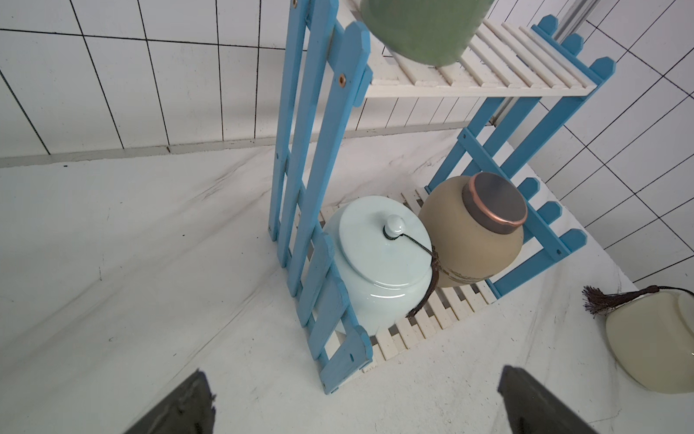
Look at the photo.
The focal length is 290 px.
Question: Which has the larger depth value, the pale blue canister at (375, 265) or the cream canister at (678, 350)? Answer in a sentence.
Answer: The cream canister lies farther out.

Question: Which has the larger depth value, the green canister at (429, 2) or the spot at pixel (197, 266)? Answer in a sentence.
Answer: The spot at pixel (197, 266) lies farther out.

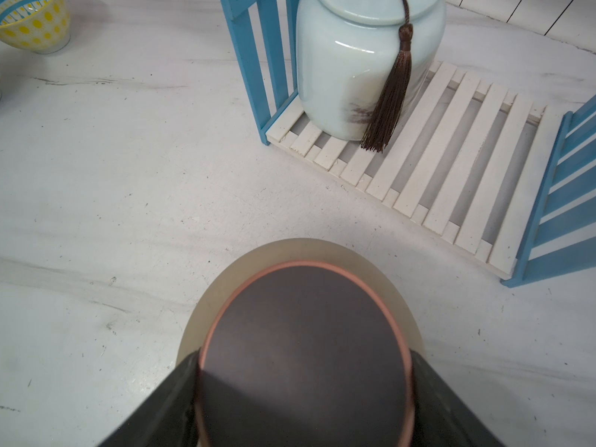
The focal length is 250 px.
Question: Which has the larger depth value, the spot at pixel (34, 72) or the spot at pixel (477, 290)? Answer in a sentence.
Answer: The spot at pixel (34, 72) lies farther out.

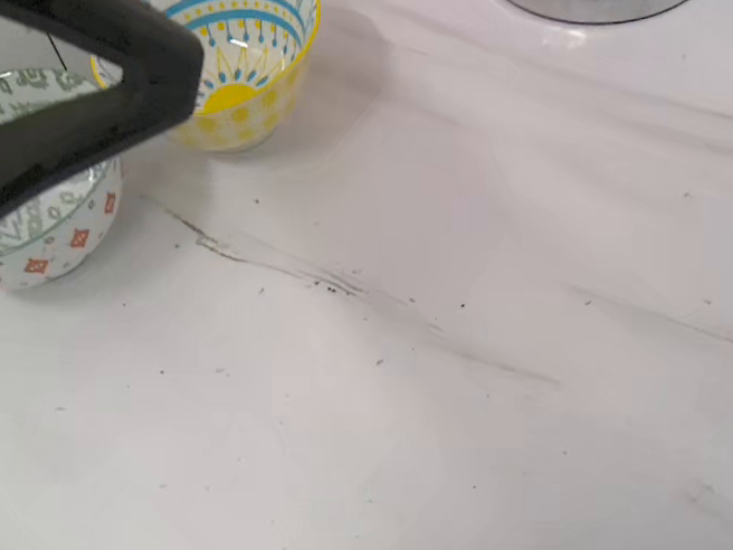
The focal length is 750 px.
Question: Which has the larger depth value, the spot at pixel (634, 55) or the green-patterned bowl at (65, 221)? Answer in a sentence.
Answer: The spot at pixel (634, 55) lies farther out.

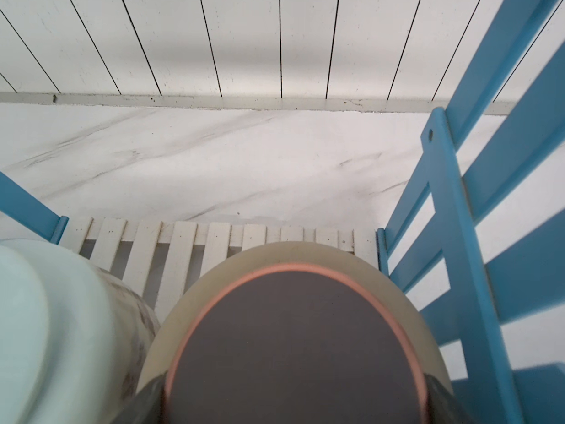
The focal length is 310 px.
Question: Which has the larger depth value, the spot at pixel (72, 335) or the spot at pixel (168, 90)? Answer in a sentence.
Answer: The spot at pixel (168, 90) lies farther out.

